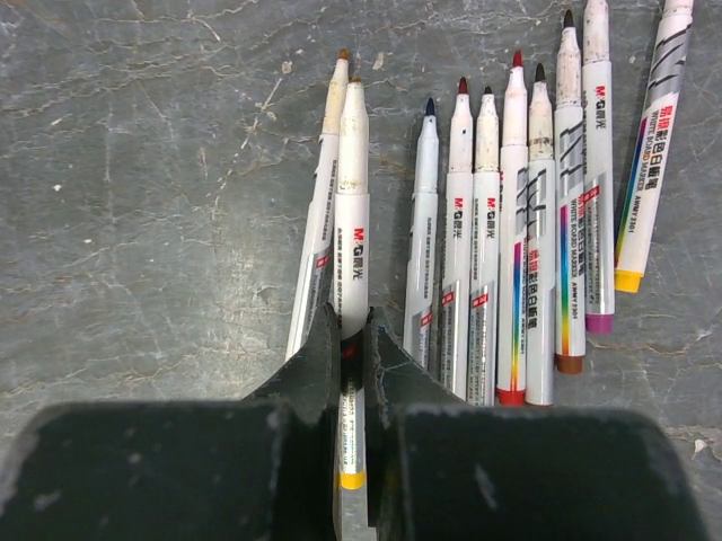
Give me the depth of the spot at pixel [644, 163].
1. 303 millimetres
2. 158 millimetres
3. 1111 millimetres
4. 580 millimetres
2

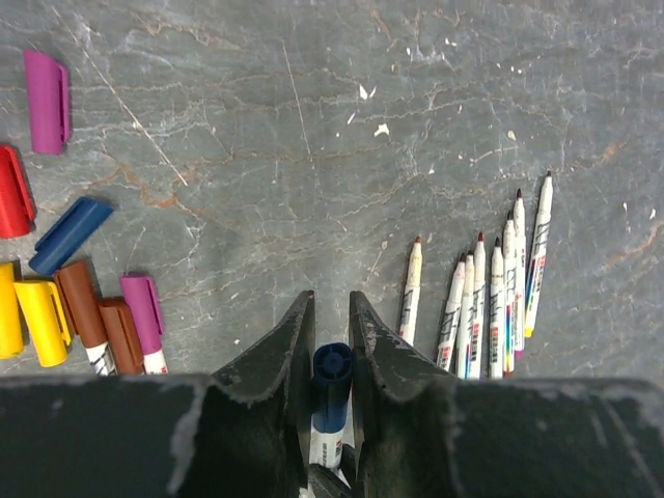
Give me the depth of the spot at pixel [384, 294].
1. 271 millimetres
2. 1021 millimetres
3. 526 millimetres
1

